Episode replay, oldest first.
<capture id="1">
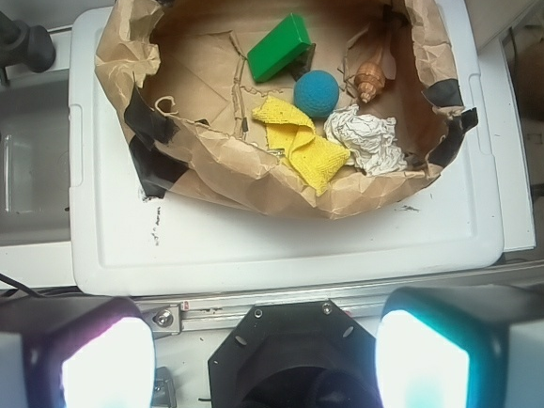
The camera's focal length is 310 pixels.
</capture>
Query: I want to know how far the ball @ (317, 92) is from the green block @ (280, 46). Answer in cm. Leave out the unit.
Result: 5.4
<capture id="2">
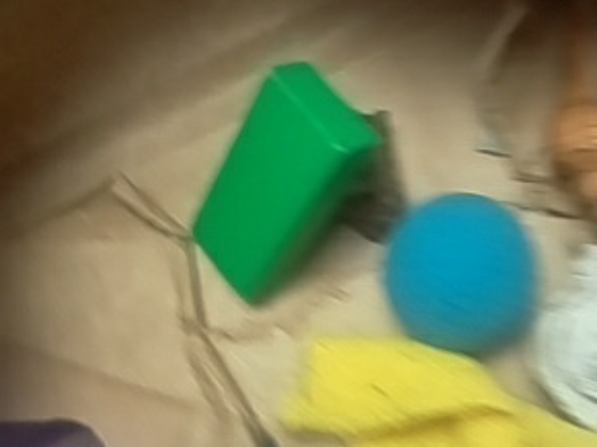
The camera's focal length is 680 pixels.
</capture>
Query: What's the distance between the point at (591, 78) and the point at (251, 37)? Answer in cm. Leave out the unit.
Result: 10.4
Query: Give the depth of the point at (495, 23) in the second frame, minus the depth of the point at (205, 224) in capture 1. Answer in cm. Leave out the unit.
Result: -7.5
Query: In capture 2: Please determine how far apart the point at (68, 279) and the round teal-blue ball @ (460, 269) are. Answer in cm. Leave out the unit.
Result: 11.7
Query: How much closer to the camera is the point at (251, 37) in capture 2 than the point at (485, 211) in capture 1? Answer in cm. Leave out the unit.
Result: 7.7
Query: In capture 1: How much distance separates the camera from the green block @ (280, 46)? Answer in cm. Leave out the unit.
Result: 27.5
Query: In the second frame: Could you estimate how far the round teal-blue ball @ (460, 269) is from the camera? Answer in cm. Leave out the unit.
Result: 16.6
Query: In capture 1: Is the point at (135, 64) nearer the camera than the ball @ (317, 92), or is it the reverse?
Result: point at (135, 64)
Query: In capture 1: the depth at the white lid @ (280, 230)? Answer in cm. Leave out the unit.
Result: 28.7
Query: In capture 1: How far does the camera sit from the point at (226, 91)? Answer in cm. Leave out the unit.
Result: 30.0
